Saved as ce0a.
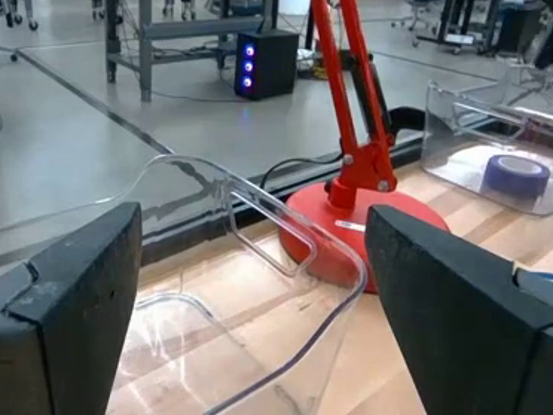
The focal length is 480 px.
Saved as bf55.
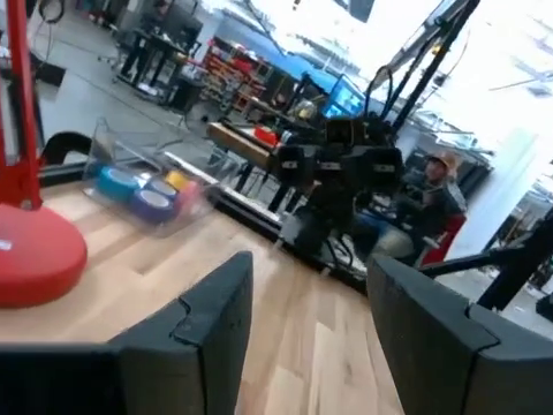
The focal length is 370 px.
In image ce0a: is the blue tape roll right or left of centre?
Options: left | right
right

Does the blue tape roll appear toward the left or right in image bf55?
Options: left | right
left

